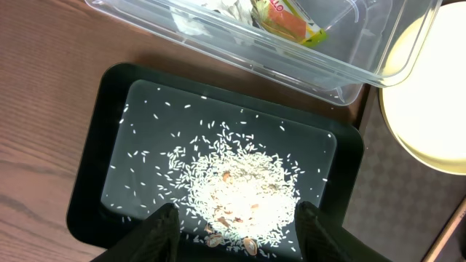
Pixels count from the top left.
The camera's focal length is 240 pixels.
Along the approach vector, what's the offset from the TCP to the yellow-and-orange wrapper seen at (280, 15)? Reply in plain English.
In the pointing direction, the distance still to close between the jaws and the yellow-and-orange wrapper seen at (280, 15) is 21 centimeters.
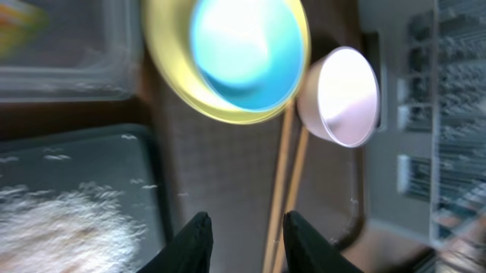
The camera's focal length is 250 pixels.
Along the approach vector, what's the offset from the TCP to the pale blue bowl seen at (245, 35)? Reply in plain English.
In the pointing direction, the distance still to close between the jaws and the pale blue bowl seen at (245, 35) is 23 centimeters.
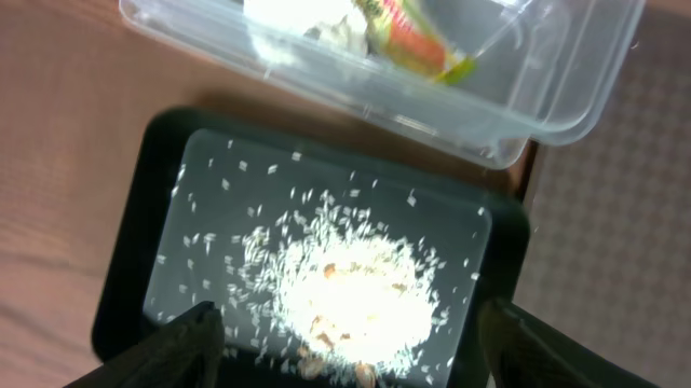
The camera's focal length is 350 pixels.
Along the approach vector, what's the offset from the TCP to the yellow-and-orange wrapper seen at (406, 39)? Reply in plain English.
In the pointing direction, the distance still to close between the jaws and the yellow-and-orange wrapper seen at (406, 39) is 21 centimeters.
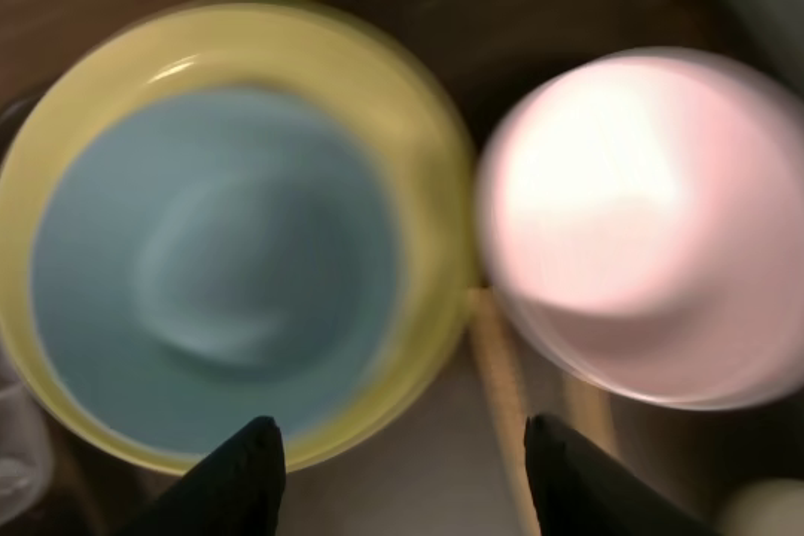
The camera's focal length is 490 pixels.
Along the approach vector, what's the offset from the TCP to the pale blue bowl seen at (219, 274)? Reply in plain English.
In the pointing direction, the distance still to close between the jaws and the pale blue bowl seen at (219, 274) is 11 centimeters.
